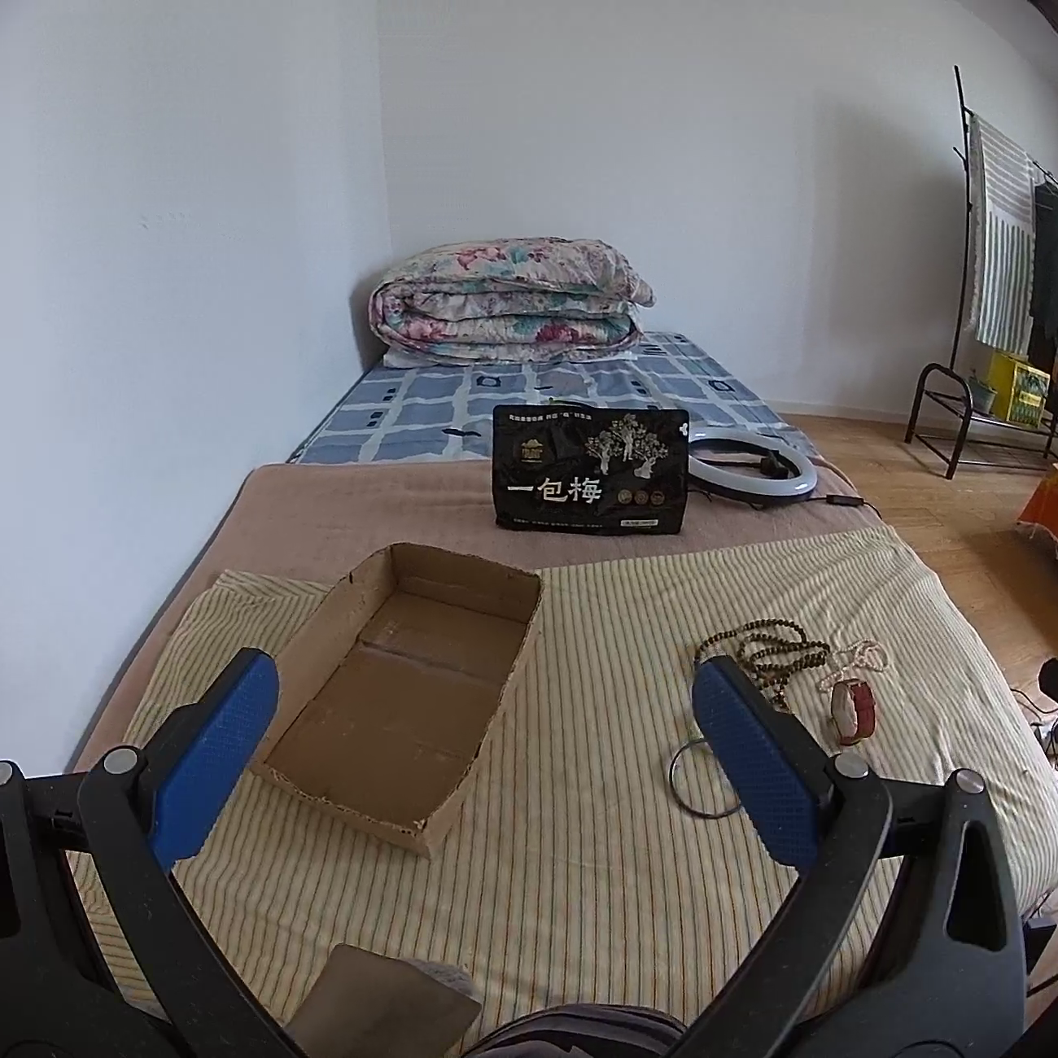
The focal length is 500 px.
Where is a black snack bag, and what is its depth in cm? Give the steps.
Position in the image: (570, 468)
Opposite edges: (493, 467), (686, 471)
Size in the image = sqrt((686 - 493)^2 + (471 - 467)^2) = 193 px
True size: about 23.2 cm
Distance = focal length * true size / size in the image = 500 * 23.2 / 193 = 60.1 cm
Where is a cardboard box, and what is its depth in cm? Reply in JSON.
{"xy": [399, 674], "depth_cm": 42.3}
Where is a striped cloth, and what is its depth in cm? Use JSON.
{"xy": [570, 883], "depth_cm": 26.3}
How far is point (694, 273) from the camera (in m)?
1.53
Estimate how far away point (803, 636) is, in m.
0.41
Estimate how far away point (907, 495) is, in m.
1.21
